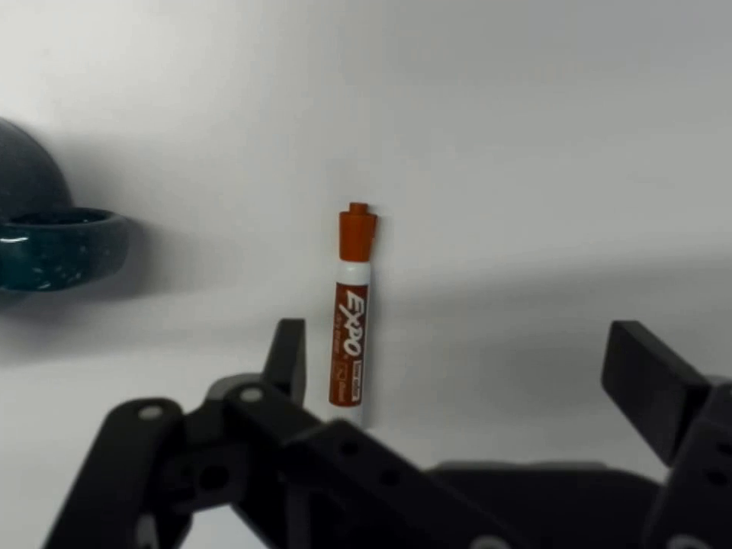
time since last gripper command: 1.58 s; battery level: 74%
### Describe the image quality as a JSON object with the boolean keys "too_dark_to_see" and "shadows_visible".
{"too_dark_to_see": false, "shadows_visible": true}

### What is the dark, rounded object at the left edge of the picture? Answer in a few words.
A mug with a teal handle

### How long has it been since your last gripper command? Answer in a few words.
1.58 seconds

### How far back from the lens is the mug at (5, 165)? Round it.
22 centimeters

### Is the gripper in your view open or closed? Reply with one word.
Open

